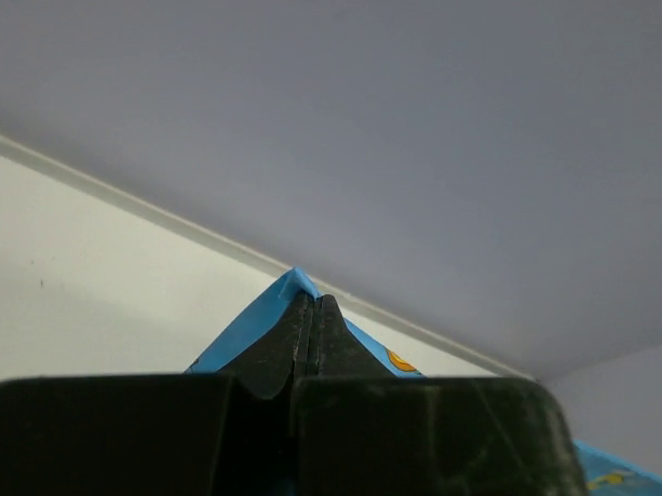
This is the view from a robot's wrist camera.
How much more depth does pixel (354, 307) have than pixel (360, 217)? Tell me briefly. Relative to pixel (360, 217), pixel (354, 307) is further back by 14.7 centimetres.
So how far away from us is pixel (456, 363) in this picture? Tell me briefly. Pixel (456, 363) lies at roughly 83.4 centimetres from the camera.
Is it more than 90 centimetres from the camera to pixel (113, 332)? Write 1 for yes and 0 for no. 0
For pixel (582, 285) and pixel (243, 184), whose distance to the camera is larger? Answer in a sentence. From the camera's viewpoint, the farther of pixel (582, 285) and pixel (243, 184) is pixel (582, 285).
Pixel (282, 28) — depth? Tell me briefly. By my estimate, pixel (282, 28) is 40.6 centimetres from the camera.
Now find how far pixel (354, 307) is from pixel (243, 184). Answer in a sentence. Taking depth into account, pixel (243, 184) and pixel (354, 307) are 30.5 centimetres apart.
